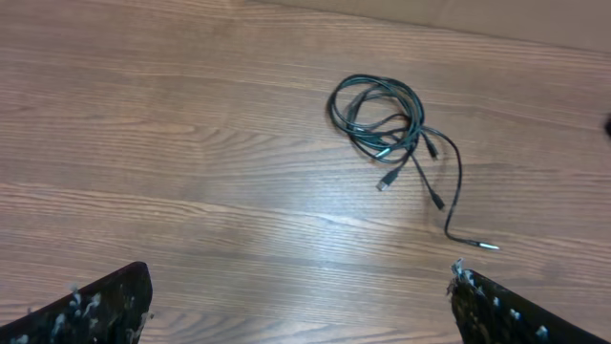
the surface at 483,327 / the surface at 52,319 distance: 4 inches
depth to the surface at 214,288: 18 inches
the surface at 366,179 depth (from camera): 20 inches
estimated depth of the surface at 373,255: 19 inches
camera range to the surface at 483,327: 3 inches
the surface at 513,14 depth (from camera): 22 inches
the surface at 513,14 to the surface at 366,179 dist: 16 inches
